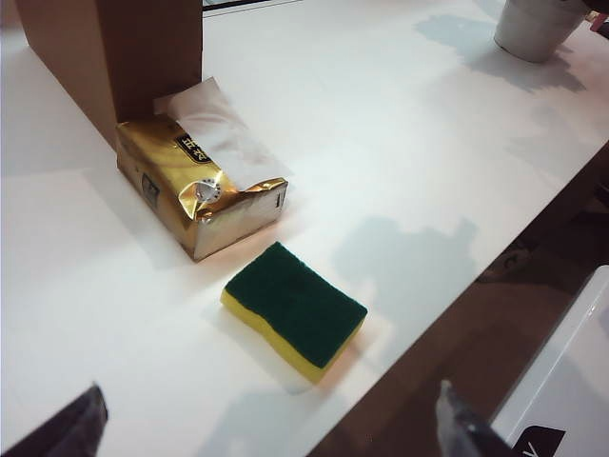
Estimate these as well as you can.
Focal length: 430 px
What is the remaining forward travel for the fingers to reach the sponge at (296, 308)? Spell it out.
twenty-one centimetres
